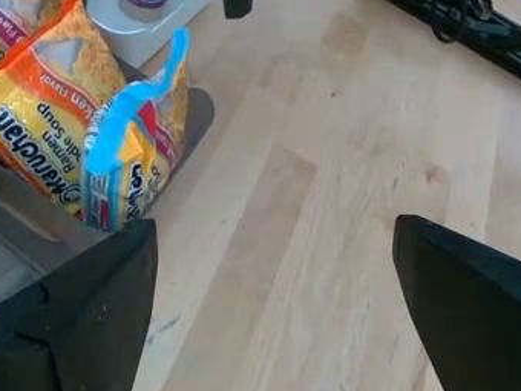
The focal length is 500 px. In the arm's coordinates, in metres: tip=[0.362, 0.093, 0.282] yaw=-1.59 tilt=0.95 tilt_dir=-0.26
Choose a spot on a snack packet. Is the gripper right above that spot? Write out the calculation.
Snack packet: at (135, 134)
Going straight down, the gripper lands at: (111, 386)
Gap right in the picture ≈ -0.015 m (as if seen from straight overhead; perspective puts the point's pixel right of the landing spot)
Gap up in the picture ≈ 0.127 m
Picture right, in the arm's axes = (cos(yaw), sin(yaw)) = (cos(-1.59), sin(-1.59)) = (-0.019, -1.000)
Picture up, in the arm's axes = (-sin(yaw), cos(yaw)) = (1.000, -0.019)
Move = gap right · picture right + gap up · picture up = -0.015 · (-0.019, -1.000) + 0.127 · (1.000, -0.019) = (0.127, 0.013) m
Goal = tip + move = (0.362, 0.093) + (0.127, 0.013) = (0.489, 0.106) m
Length of the move = √(0.127² + 0.013²) = 0.128 m
Lined up (within 0.02 m)? 0.128 ≥ 0.02, so no
